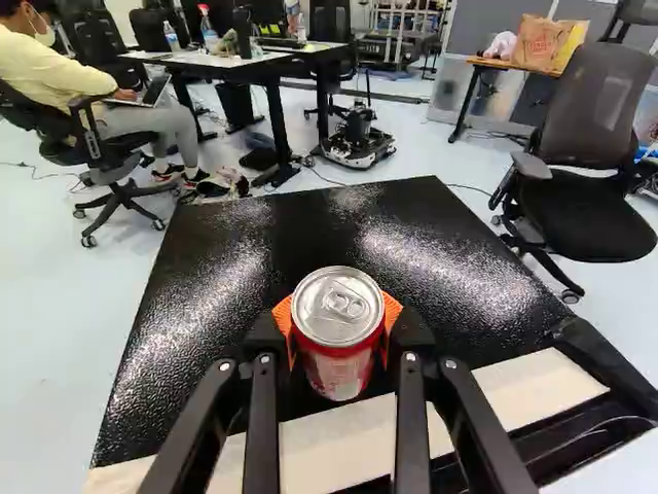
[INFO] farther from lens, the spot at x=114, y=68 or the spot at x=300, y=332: spot at x=114, y=68
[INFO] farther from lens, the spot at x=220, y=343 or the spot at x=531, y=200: spot at x=531, y=200
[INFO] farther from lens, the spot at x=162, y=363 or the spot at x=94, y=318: spot at x=94, y=318
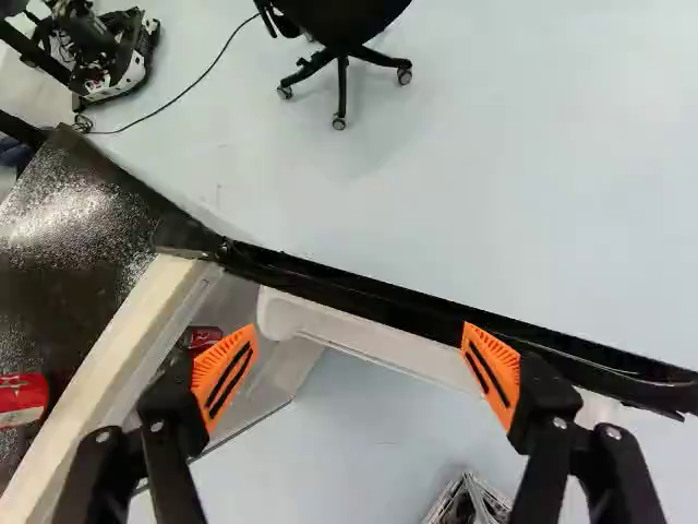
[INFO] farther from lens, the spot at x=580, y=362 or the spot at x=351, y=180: spot at x=351, y=180
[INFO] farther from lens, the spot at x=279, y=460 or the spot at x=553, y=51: spot at x=553, y=51
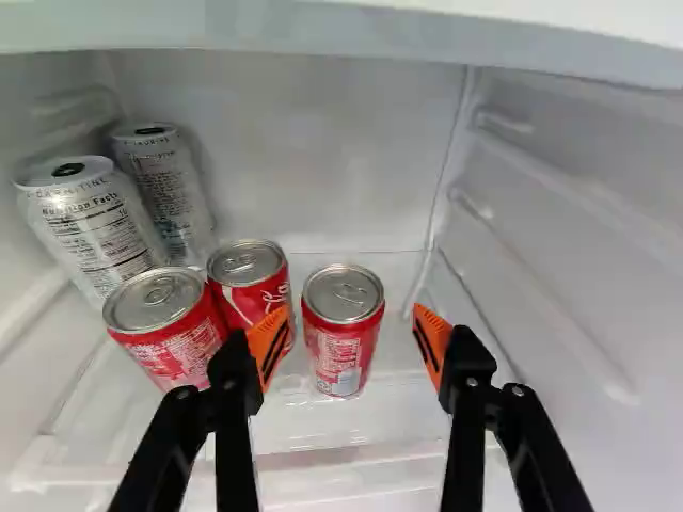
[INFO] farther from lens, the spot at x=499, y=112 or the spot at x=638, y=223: spot at x=499, y=112
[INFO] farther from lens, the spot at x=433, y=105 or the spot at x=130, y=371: spot at x=433, y=105
